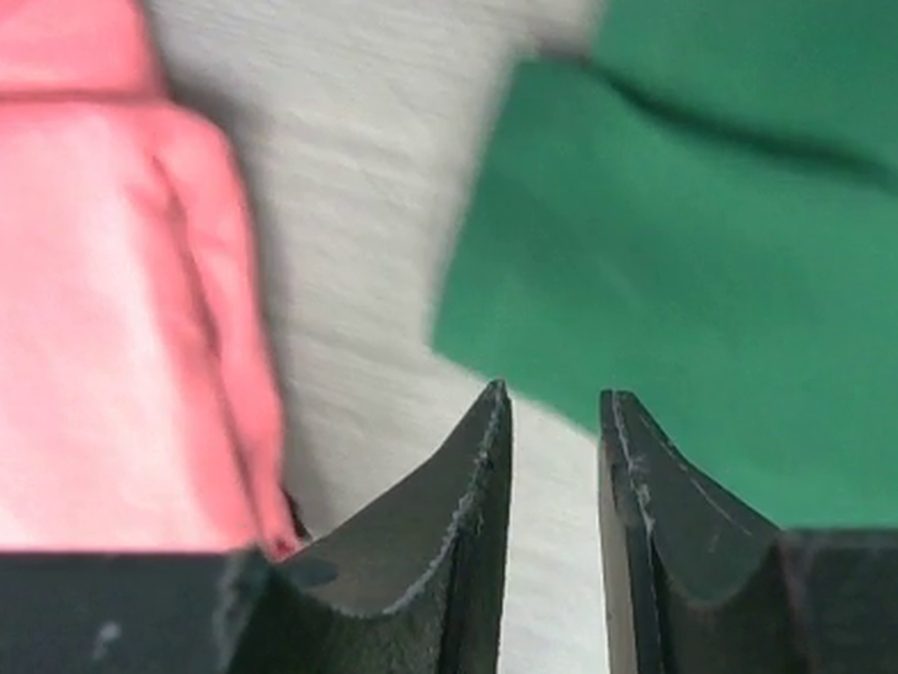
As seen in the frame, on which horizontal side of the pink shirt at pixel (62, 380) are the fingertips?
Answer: right
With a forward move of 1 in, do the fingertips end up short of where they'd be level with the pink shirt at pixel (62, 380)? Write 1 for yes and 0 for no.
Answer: 1
